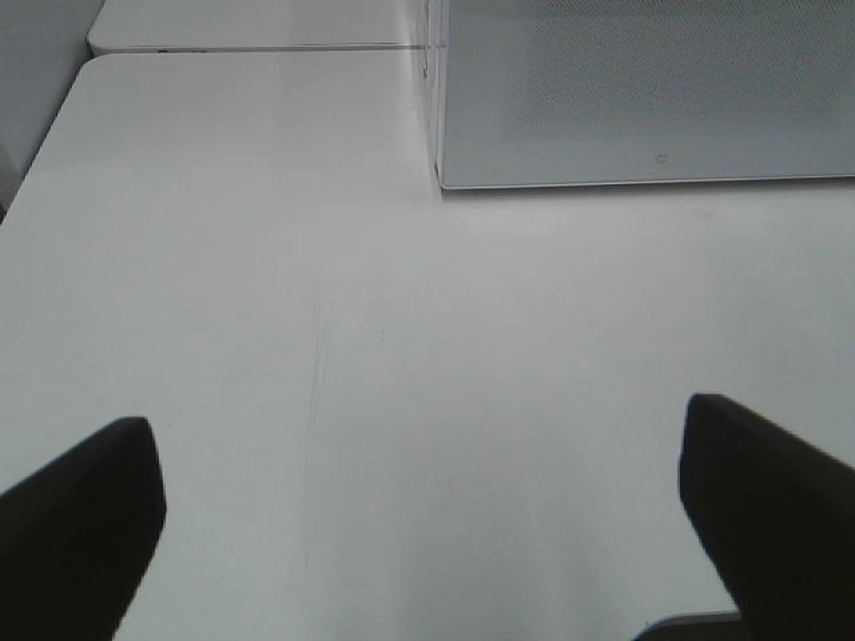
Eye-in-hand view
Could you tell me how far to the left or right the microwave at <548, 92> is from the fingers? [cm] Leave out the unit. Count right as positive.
9

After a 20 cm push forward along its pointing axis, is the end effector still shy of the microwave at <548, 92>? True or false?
true

